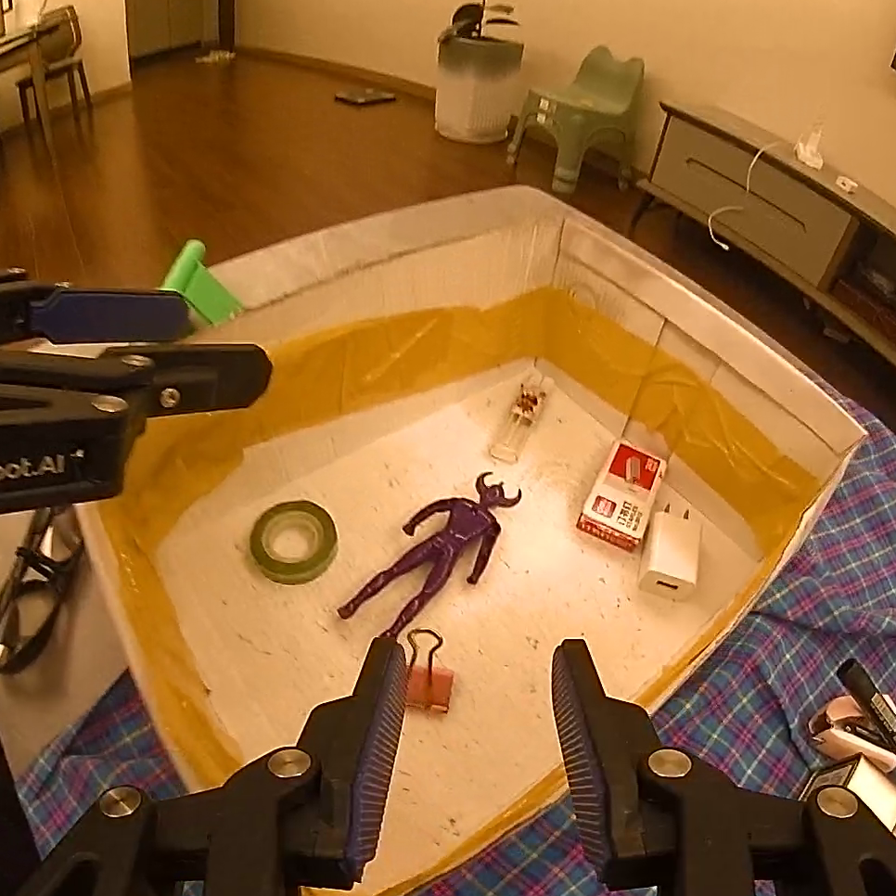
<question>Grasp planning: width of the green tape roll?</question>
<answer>4.9 cm</answer>
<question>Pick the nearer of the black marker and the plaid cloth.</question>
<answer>The black marker</answer>
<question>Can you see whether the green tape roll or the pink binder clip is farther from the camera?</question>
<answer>The green tape roll</answer>
